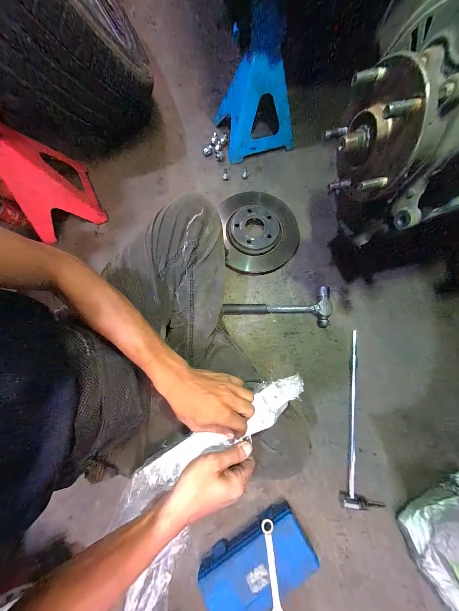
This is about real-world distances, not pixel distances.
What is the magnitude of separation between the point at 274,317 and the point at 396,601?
729mm

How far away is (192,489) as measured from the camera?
26.7cm

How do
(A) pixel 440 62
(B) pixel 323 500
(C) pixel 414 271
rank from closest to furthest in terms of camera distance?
1. (A) pixel 440 62
2. (B) pixel 323 500
3. (C) pixel 414 271

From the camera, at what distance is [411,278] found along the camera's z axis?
0.599 meters

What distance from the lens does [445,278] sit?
556mm

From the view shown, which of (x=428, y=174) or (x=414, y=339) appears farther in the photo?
(x=414, y=339)

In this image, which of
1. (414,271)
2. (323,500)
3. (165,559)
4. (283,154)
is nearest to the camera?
(165,559)

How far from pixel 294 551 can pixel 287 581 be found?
6.8 cm

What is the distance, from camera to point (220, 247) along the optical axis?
1.518 feet

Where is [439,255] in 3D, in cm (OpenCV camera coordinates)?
(57.1, -13.7, 55.0)

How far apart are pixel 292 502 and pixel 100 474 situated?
464 mm

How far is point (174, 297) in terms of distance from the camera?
1.453 ft

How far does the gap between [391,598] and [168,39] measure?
1.689 meters

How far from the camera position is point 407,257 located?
1.934 ft

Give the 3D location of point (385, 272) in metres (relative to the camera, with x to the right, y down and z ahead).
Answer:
(0.481, -0.102, 0.624)

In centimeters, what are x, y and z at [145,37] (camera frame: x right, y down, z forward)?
(-29.6, -94.0, 70.9)

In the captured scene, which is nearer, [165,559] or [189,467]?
[189,467]

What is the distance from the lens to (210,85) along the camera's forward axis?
0.758 metres

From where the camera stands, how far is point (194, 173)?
0.738 m

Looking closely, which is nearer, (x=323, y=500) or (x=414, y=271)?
(x=323, y=500)

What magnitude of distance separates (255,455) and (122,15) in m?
1.132

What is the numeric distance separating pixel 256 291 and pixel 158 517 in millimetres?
528

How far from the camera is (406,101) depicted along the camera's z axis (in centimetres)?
19.2
